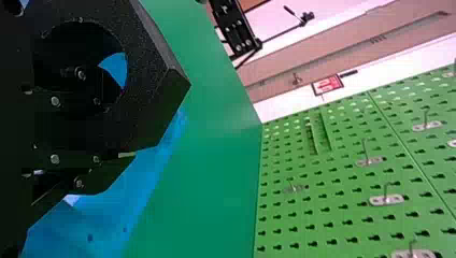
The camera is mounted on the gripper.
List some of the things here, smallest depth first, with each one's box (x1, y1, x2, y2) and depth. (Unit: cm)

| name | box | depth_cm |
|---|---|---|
| metal pegboard hook | [369, 182, 404, 206] | 61.2 |
| metal pegboard hook | [412, 108, 443, 132] | 73.0 |
| green pegboard | [255, 78, 456, 258] | 73.6 |
| metal pegboard hook | [356, 139, 384, 167] | 73.8 |
| metal pegboard hook | [283, 178, 309, 194] | 79.6 |
| green pegboard | [370, 66, 456, 214] | 86.7 |
| red and white sign | [312, 75, 344, 96] | 146.3 |

